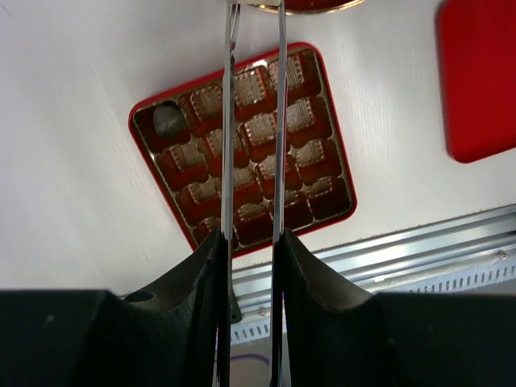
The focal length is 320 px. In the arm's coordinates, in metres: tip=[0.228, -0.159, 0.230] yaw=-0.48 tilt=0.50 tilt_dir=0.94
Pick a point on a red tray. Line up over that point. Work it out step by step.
Red tray: at (476, 28)
Going straight down, the gripper lands at: (237, 142)
Error right in the image ~ 0.247 m
Error up in the image ~ 0.112 m
Image right, in the arm's axes = (cos(yaw), sin(yaw)) = (cos(-0.48), sin(-0.48)) = (0.887, -0.462)
Image up, in the arm's axes = (-sin(yaw), cos(yaw)) = (0.462, 0.887)
Move = error right * image right + error up * image up = 0.247 * (0.887, -0.462) + 0.112 * (0.462, 0.887) = (0.271, -0.015) m
New position = tip + move = (0.228, -0.159) + (0.271, -0.015) = (0.499, -0.174) m
Distance to move = sqrt(0.271**2 + (-0.015)**2) = 0.271 m
Lined up to begin with (within 0.02 m)? 0.271 >= 0.02, so no
